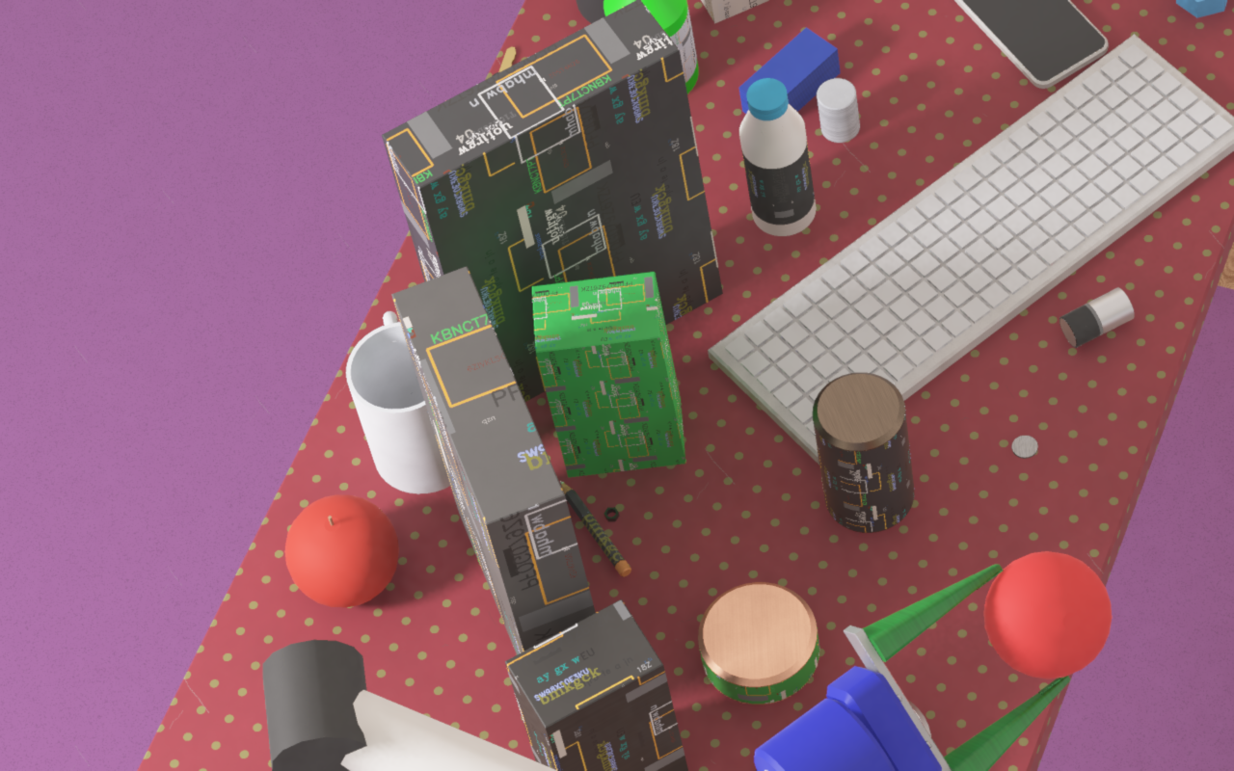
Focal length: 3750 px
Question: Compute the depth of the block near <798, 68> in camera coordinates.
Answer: The camera is separated from the block near <798, 68> by 2.94 metres.

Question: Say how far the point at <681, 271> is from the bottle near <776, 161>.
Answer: Straight-line distance, the point at <681, 271> to the bottle near <776, 161>: 0.11 metres.

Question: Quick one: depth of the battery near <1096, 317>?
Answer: The camera is separated from the battery near <1096, 317> by 2.79 metres.

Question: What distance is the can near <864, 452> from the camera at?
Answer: In camera coordinates, the can near <864, 452> has a depth of 2.64 metres.

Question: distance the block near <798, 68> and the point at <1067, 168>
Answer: A straight line from the block near <798, 68> to the point at <1067, 168> would be 0.23 metres long.

